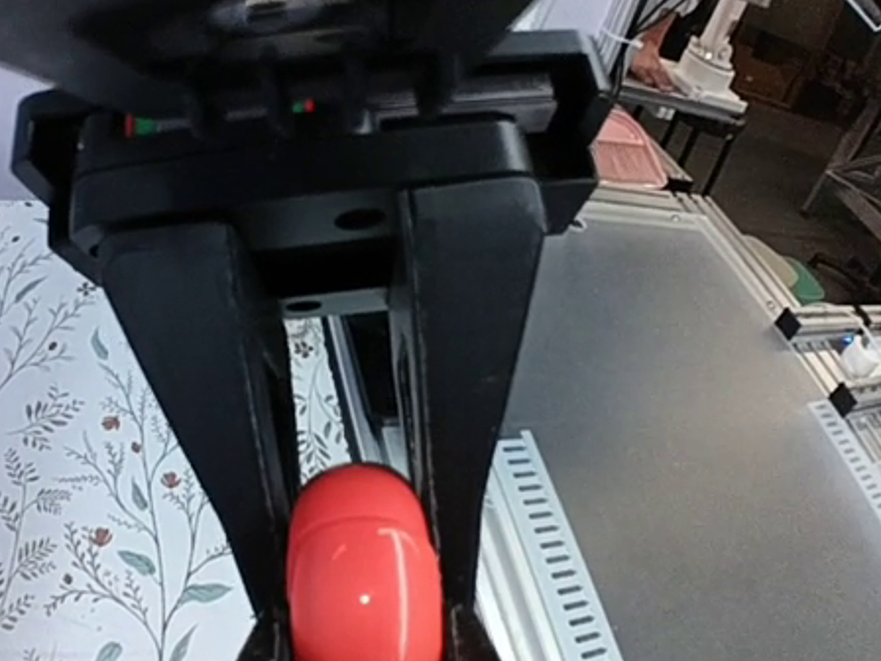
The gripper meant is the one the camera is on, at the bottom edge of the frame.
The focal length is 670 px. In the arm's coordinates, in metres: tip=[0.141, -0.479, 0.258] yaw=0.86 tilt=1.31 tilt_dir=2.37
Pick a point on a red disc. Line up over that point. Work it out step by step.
Red disc: at (364, 579)
Going straight down, the gripper lands at: (367, 635)
Gap right in the image ~ -0.005 m
Gap up in the image ~ 0.000 m
Image right, in the arm's axes = (cos(yaw), sin(yaw)) = (cos(0.86), sin(0.86)) = (0.652, 0.758)
Image up, in the arm's axes = (-sin(yaw), cos(yaw)) = (-0.758, 0.652)
Move = gap right * image right + gap up * image up = -0.005 * (0.652, 0.758) + 0.000 * (-0.758, 0.652) = (-0.003, -0.004) m
Target = tip + move = (0.141, -0.479) + (-0.003, -0.004) = (0.138, -0.483) m
Length of the move = sqrt((-0.003)**2 + (-0.004)**2) = 0.005 m
Lined up already (within 0.02 m)? 0.005 < 0.02, so yes
